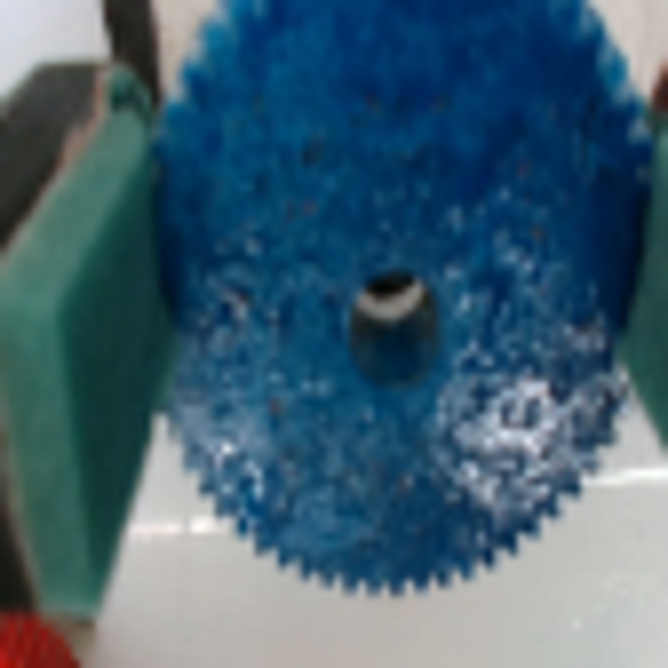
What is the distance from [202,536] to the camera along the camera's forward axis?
402 millimetres

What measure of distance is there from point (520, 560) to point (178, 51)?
0.405 meters

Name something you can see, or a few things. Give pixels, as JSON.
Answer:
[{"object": "red gear", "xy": [27, 640]}, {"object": "blue gear", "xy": [369, 322]}]

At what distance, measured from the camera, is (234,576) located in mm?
407

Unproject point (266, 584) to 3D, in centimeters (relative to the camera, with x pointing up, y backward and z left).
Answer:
(-17.9, -40.7, 5.1)

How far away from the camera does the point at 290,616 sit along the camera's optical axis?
411 millimetres

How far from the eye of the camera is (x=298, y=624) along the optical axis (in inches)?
16.20

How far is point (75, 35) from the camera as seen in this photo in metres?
0.352

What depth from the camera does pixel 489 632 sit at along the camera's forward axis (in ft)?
1.352

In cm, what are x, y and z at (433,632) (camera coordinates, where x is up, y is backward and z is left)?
(-22.1, -41.1, -7.2)

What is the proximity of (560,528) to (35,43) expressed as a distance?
496mm

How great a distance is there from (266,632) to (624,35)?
49.6 centimetres

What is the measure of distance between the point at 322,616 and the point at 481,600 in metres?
0.117

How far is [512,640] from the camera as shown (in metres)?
0.414

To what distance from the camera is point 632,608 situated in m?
0.408
